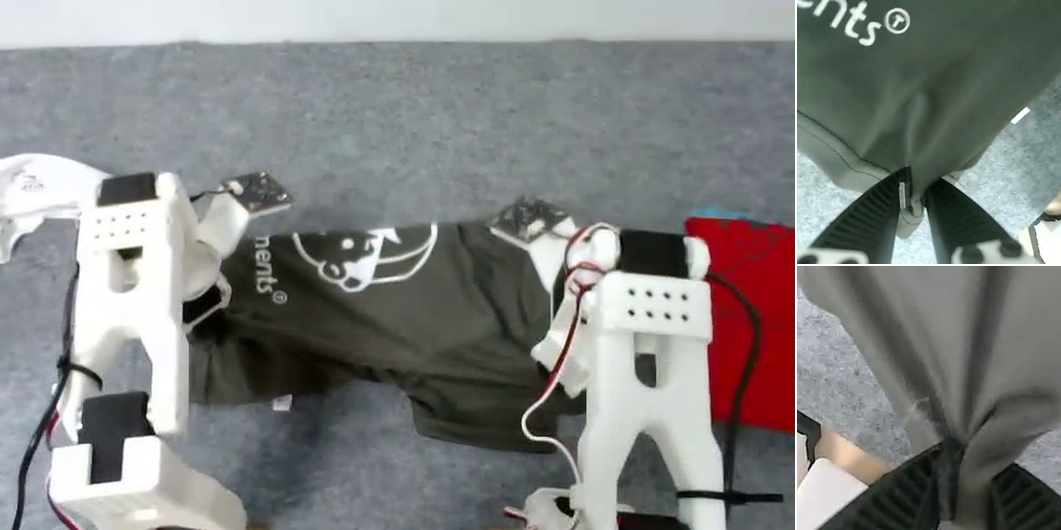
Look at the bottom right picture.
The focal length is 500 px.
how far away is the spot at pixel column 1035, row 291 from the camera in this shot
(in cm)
15.0 cm
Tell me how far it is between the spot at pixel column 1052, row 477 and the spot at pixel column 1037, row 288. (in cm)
10.9 cm
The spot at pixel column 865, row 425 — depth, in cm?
23.4 cm
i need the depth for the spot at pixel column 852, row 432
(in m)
0.237 m
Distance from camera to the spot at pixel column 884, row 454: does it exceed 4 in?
Yes
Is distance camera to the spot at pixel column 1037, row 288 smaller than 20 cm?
Yes
